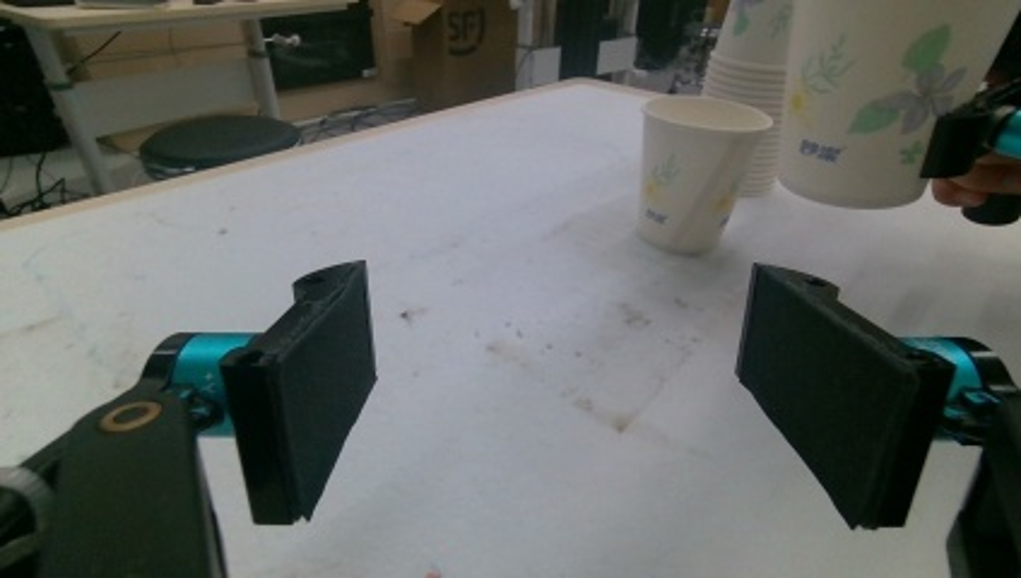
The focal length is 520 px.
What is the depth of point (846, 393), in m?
0.077
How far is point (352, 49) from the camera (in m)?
2.597
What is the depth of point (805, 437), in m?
0.088
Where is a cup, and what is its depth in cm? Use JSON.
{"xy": [704, 131], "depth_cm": 27.7}
